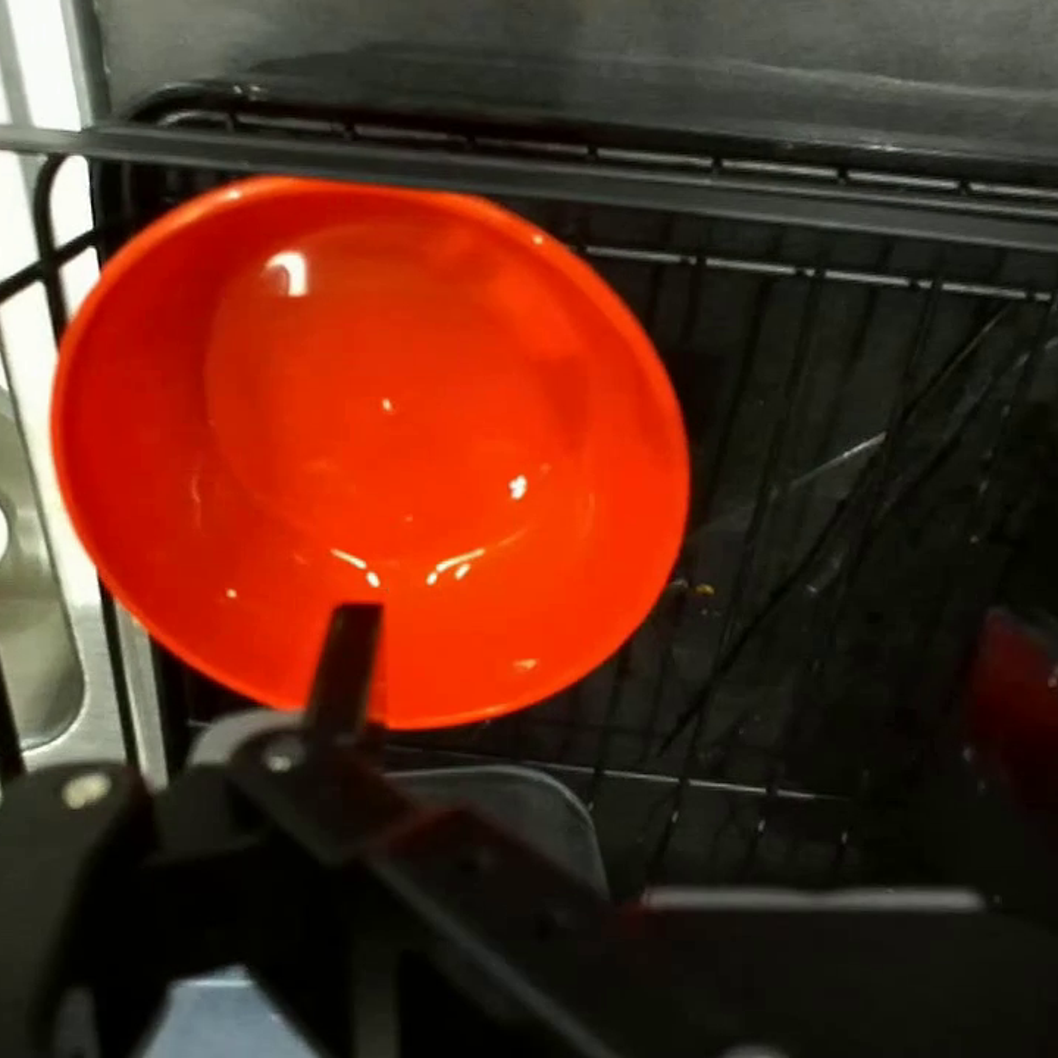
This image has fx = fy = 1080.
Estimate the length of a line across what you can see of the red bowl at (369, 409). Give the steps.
Real size ≈ 13.7 cm
Edges: (53, 421), (687, 490)
Apparent size = √((687 − 53)² + (490 − 421)²) = 638 px
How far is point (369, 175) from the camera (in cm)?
17.0
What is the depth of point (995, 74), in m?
0.265
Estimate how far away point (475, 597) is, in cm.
28.6
